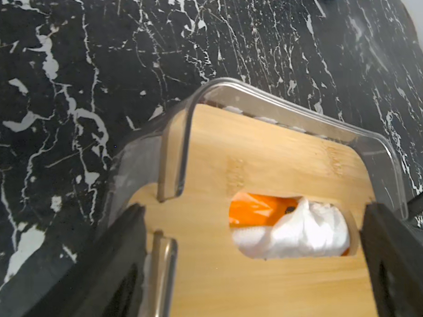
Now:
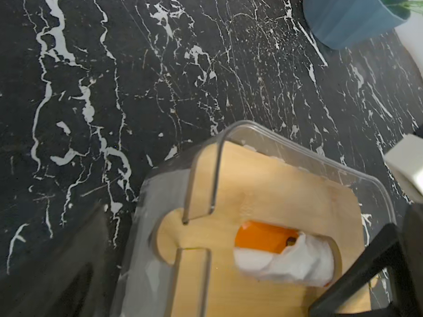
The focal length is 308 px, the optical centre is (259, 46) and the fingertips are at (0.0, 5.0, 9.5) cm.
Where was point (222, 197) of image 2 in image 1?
[206, 166]
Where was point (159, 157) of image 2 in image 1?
[141, 118]
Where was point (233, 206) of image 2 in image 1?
[221, 176]
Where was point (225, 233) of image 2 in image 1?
[215, 207]
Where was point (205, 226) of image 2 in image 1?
[187, 201]
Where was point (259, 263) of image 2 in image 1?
[252, 240]
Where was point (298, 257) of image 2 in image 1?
[302, 227]
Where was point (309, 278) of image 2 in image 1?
[321, 248]
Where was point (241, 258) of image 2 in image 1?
[237, 235]
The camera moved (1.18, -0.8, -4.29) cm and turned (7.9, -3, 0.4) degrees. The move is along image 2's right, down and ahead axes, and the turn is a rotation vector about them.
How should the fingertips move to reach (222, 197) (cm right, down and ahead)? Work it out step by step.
In image 1: (206, 166)
Lens distortion: small, but non-square pixels can throw off triangulation
Depth by eye: about 19.4 cm
Right of the camera: about -2.3 cm
Down from the camera: about 8.9 cm
From the fingertips = (right, down, depth) - fingertips = (-2.3, 8.9, 19.4) - (0.0, 5.0, 9.5) = (-2.3, 3.9, 9.9) cm
Between the fingers? no
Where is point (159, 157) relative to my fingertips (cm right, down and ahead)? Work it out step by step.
In image 1: (141, 118)
Lens distortion: small
Corrected for the turn = (141, 118) rotated by (-7.9, 3, -0.4) degrees = (155, 164)
Parallax in y = 164 - 157 = 7 px, too small to triangulate
Depth by eye: about 26.1 cm
Right of the camera: about -8.5 cm
Down from the camera: about 8.8 cm
From the fingertips = (right, down, depth) - fingertips = (-8.5, 8.8, 26.1) - (0.0, 5.0, 9.5) = (-8.5, 3.8, 16.6) cm
Between the fingers? no
